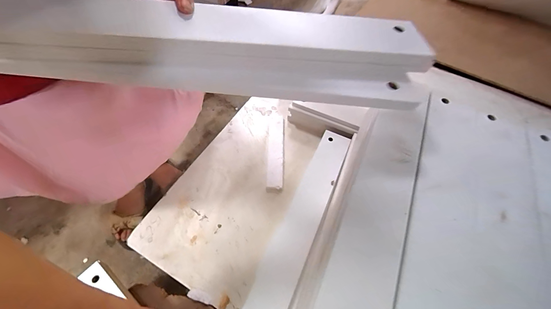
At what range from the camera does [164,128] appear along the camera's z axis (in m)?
0.546

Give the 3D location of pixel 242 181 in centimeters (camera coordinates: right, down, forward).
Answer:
(-9.7, 7.9, 69.4)

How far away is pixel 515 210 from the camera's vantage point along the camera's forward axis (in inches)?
11.81

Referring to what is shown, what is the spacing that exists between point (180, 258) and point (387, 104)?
1.825 feet

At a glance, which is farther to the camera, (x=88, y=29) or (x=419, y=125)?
(x=419, y=125)

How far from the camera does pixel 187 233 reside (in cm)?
59.9

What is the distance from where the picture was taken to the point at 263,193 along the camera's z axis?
66.8cm

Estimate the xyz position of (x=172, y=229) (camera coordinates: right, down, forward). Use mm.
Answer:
(-264, 193, 606)

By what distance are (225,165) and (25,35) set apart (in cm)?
51.8

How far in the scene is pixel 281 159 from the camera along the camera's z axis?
71.7 centimetres

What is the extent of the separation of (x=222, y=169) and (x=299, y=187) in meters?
0.240

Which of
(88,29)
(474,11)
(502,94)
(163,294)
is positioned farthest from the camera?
(474,11)

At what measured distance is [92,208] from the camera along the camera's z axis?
0.747 meters

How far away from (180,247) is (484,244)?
588 millimetres

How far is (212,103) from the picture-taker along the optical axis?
1.036 m

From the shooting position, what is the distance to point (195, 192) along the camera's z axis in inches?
26.07

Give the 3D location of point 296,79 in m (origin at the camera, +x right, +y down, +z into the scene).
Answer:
(0.024, -0.086, 0.269)

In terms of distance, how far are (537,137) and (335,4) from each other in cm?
166.8

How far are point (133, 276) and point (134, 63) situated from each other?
0.636m

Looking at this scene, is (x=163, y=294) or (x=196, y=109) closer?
(x=163, y=294)

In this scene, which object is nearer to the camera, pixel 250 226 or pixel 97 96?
pixel 97 96

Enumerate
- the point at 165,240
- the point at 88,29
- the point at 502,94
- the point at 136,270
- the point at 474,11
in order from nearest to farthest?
the point at 88,29, the point at 165,240, the point at 136,270, the point at 502,94, the point at 474,11

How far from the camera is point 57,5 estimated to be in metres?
0.260
